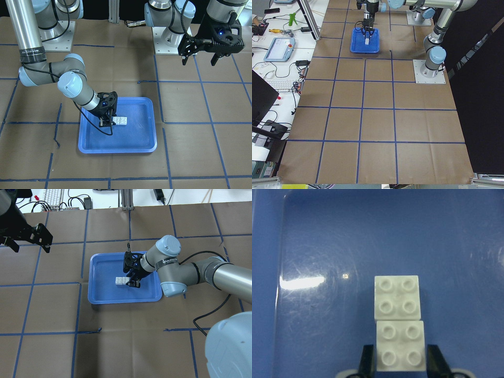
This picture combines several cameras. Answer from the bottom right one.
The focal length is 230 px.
spatial distance the blue tray near column 324, row 355 to pixel column 486, row 249 (inches)	6.3
pixel column 360, row 215 distance from lens (inches)	8.2
farther from lens, pixel column 499, row 268 or the white blocks near column 397, row 306	pixel column 499, row 268
distance the white blocks near column 397, row 306 to pixel column 499, row 268 (inches)	3.8
